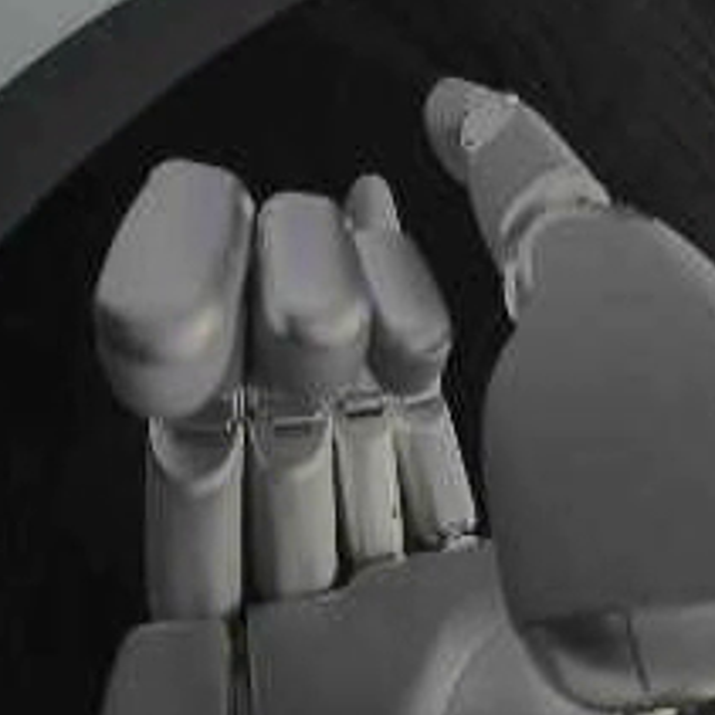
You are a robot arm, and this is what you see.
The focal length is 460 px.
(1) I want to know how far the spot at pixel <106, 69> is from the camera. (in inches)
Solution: 9.0 inches
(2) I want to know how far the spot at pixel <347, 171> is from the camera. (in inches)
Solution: 29.3 inches
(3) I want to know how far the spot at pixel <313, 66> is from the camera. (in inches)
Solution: 29.9 inches
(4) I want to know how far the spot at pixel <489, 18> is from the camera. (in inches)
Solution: 36.0 inches
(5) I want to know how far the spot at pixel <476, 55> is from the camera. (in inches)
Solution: 34.4 inches
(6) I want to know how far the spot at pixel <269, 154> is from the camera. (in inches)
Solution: 28.0 inches
